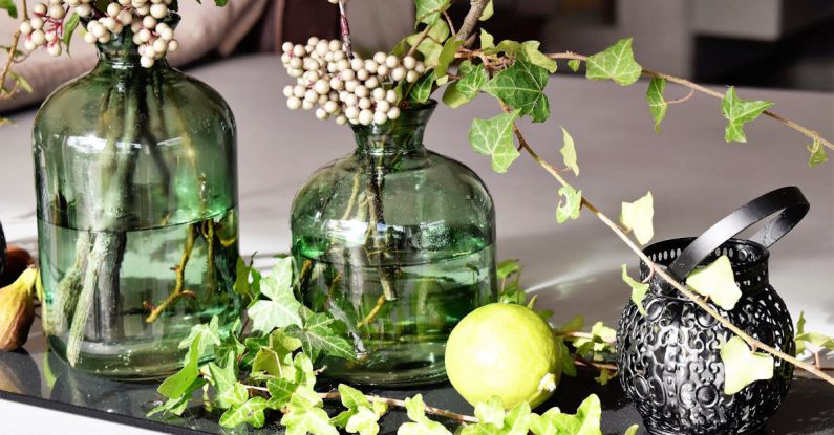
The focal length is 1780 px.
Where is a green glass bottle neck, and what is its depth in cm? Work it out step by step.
Location: (396, 133)
Endpoints: (357, 148), (436, 105)
Size in the image = √((436 − 357)² + (148 − 105)²) = 90 px
Actual size ≈ 4.8 cm
Depth = focal length × actual size ÷ size in the image = 1780 × 4.8 ÷ 90 = 94.9 cm
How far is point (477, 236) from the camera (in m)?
0.956
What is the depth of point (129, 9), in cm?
92.3
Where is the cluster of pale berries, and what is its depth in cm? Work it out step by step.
Location: (345, 82)
Endpoints: (287, 72), (415, 81)
Size in the image = √((415 − 287)² + (81 − 72)²) = 128 px
Actual size ≈ 6.5 cm
Depth = focal length × actual size ÷ size in the image = 1780 × 6.5 ÷ 128 = 90.4 cm
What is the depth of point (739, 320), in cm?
84.9
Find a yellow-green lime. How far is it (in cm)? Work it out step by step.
Location: (504, 355)
Endpoints: (446, 347), (560, 365)
Size in the image = √((560 − 446)² + (365 − 347)²) = 115 px
Actual size ≈ 5.8 cm
Depth = focal length × actual size ÷ size in the image = 1780 × 5.8 ÷ 115 = 89.8 cm
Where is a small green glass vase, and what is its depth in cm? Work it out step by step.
Location: (134, 215)
Endpoints: (131, 36), (131, 378)
Size in the image = 378 − 36 = 342 px
Actual size ≈ 18.6 cm
Depth = focal length × actual size ÷ size in the image = 1780 × 18.6 ÷ 342 = 96.8 cm
